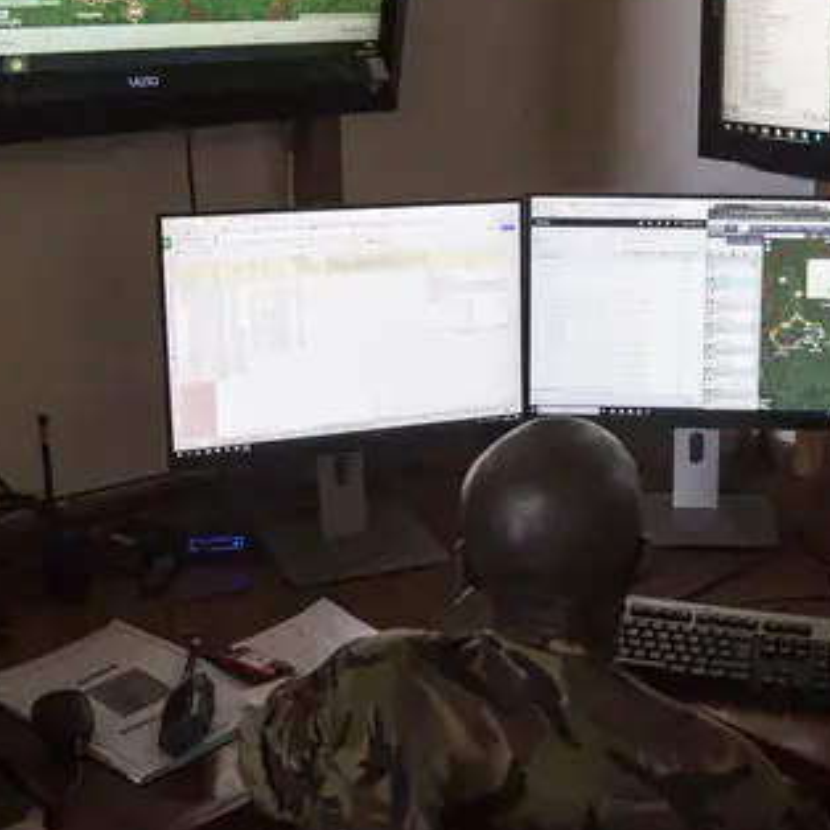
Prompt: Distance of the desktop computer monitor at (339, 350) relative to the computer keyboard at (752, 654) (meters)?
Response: Approx. 0.70 metres

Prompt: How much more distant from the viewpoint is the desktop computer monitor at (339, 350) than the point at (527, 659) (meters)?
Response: Approx. 0.78 metres

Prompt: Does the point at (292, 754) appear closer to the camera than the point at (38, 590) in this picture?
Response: Yep

